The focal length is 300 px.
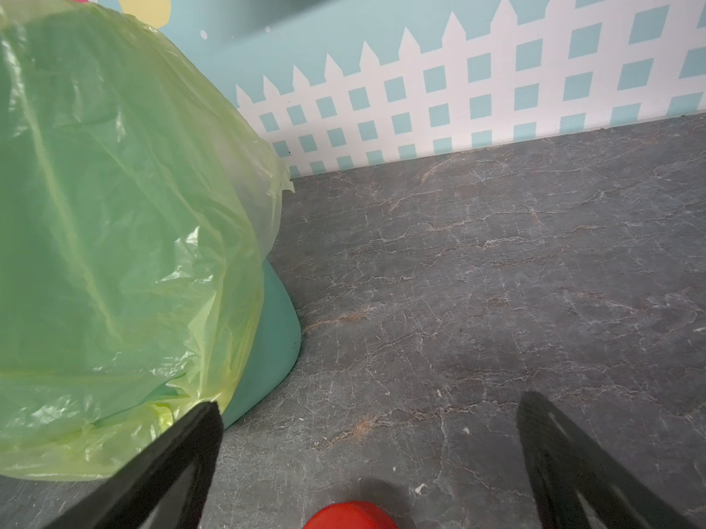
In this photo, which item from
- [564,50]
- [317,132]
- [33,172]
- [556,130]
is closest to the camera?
[33,172]

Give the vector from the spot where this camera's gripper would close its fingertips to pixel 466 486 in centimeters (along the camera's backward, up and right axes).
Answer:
(-9.4, -8.5, 6.9)

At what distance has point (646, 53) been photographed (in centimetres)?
33.8

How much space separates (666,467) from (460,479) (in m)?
0.12

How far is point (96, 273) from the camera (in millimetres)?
150

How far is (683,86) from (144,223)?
0.58 meters

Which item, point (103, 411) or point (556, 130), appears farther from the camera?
point (556, 130)

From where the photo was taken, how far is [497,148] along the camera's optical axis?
16.21 inches

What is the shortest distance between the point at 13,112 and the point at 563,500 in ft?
0.73

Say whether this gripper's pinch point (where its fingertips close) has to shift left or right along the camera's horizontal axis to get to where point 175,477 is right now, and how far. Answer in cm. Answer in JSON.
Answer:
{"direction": "left", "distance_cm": 5.0}

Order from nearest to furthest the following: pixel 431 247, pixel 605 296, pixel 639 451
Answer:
pixel 639 451 → pixel 605 296 → pixel 431 247

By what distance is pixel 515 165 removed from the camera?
37.7 cm

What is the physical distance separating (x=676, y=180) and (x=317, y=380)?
39.7 cm

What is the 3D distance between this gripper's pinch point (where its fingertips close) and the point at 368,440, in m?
0.15

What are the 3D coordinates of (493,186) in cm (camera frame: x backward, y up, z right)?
(-36.4, 9.2, 17.7)

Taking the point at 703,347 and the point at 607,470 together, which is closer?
the point at 607,470

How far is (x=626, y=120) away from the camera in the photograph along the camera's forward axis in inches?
15.15

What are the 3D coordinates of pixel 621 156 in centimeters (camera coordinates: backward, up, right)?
(-32.5, 11.5, 30.8)

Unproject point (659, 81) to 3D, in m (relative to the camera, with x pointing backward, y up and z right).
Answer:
(-0.351, 0.214, 0.384)

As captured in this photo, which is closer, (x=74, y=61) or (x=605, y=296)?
(x=74, y=61)

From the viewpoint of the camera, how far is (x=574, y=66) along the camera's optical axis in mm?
367

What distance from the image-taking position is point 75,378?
6.49 inches

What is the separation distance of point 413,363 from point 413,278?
89mm

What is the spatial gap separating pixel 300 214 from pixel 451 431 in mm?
358

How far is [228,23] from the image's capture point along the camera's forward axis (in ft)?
1.50

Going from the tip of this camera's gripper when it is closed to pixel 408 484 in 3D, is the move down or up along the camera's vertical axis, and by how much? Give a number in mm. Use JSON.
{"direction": "down", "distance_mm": 90}

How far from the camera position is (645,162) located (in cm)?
30.9
